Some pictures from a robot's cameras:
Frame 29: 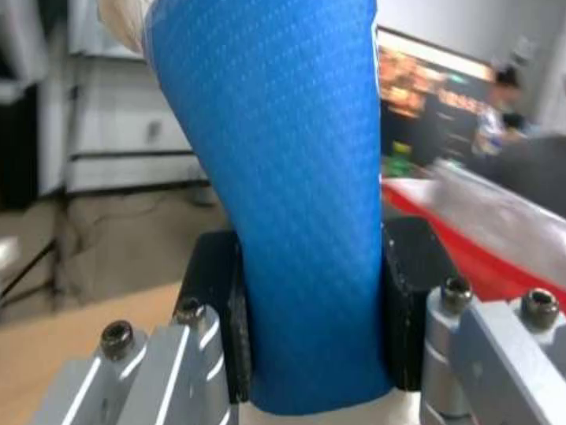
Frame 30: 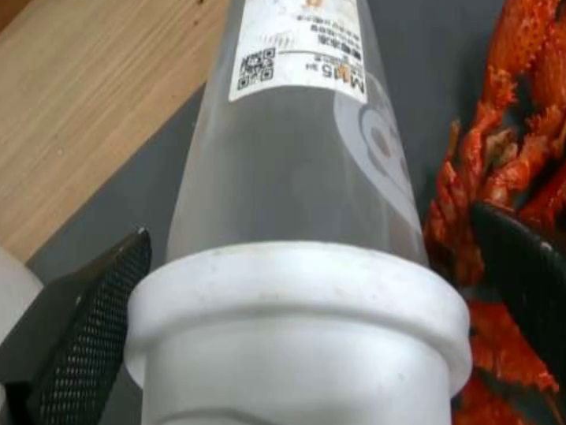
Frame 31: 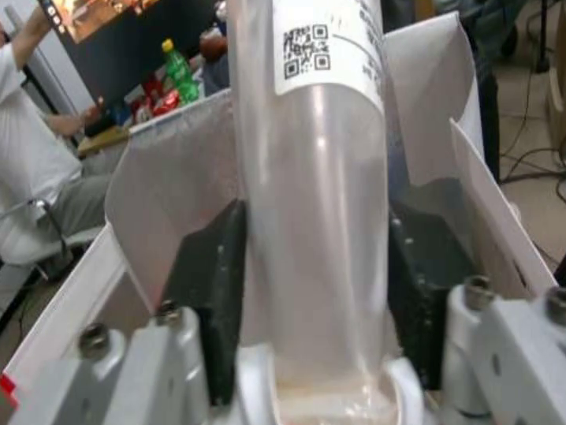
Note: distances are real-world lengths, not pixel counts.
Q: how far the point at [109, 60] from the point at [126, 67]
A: 0.05 m.
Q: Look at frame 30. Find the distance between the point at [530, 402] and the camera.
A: 0.13 m.
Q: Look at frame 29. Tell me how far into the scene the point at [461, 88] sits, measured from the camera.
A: 1.43 m.
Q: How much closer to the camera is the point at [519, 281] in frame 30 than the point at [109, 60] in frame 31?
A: 0.96 m.
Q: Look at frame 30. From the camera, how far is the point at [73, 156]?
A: 0.26 m.
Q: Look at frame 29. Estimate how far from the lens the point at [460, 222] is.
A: 0.37 m.
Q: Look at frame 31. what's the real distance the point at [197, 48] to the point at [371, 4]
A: 1.15 m.
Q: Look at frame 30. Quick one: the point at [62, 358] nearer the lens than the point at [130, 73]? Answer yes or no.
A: Yes.
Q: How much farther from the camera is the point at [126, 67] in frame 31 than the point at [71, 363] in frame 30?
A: 1.01 m.
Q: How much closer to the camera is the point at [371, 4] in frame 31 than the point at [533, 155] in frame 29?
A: 0.83 m.
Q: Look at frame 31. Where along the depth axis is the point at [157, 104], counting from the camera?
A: 1.15 m.
